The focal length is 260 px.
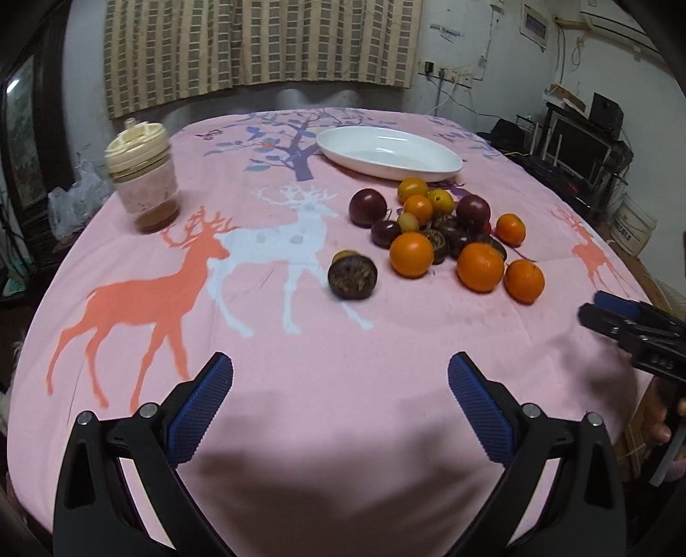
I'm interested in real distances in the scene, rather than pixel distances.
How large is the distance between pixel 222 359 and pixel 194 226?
0.719 ft

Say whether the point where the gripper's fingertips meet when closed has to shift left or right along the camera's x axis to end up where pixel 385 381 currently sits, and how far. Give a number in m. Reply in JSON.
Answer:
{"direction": "right", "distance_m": 0.030}

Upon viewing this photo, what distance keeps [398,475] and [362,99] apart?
4.466 ft

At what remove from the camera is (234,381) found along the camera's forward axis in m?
0.152

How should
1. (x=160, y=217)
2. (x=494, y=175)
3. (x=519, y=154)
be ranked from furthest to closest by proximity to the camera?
(x=519, y=154) > (x=494, y=175) > (x=160, y=217)

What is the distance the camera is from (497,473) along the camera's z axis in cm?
10.5

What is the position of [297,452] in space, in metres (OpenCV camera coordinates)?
(-0.023, 0.095, 0.124)

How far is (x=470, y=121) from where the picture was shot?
116.2 centimetres

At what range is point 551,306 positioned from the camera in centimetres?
21.0

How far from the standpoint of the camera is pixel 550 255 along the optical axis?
274mm

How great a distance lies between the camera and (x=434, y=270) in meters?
0.234

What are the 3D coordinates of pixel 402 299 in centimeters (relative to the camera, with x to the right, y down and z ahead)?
(5.1, 1.4, 20.9)

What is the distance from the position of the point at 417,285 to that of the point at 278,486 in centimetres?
18.5

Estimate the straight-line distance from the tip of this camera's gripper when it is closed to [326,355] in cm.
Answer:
4.4

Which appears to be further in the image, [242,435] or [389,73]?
[389,73]

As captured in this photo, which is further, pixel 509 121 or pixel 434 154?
pixel 509 121

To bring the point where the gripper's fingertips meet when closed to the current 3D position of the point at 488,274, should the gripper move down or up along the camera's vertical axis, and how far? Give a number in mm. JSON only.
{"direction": "up", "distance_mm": 41}

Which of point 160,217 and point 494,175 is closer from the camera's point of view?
point 160,217

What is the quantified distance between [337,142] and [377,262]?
319 millimetres

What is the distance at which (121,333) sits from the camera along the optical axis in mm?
160

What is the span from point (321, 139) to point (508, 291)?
37.9cm

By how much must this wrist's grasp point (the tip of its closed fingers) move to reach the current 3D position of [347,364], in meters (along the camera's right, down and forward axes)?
(0.006, 0.019, 0.037)

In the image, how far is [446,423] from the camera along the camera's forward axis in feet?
0.443

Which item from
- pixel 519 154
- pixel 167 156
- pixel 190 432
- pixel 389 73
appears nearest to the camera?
pixel 190 432

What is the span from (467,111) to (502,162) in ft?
3.126

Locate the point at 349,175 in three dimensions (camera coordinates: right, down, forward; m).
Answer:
(0.015, -0.154, 0.361)

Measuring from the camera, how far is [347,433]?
0.134 m
